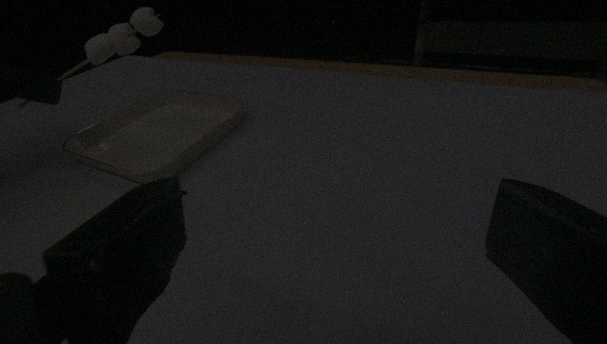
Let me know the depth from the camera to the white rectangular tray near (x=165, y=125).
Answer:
36.5 centimeters
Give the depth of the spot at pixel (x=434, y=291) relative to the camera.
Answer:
17.1 centimeters
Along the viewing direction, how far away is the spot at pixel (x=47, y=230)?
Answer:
24.3 centimeters
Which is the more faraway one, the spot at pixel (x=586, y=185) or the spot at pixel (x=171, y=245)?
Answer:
The spot at pixel (x=586, y=185)
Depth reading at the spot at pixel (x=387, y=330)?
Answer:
15.7 centimeters
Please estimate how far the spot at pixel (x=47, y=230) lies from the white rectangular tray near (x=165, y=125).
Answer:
16.3 centimeters
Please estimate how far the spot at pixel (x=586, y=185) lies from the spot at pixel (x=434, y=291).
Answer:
15.0 centimeters
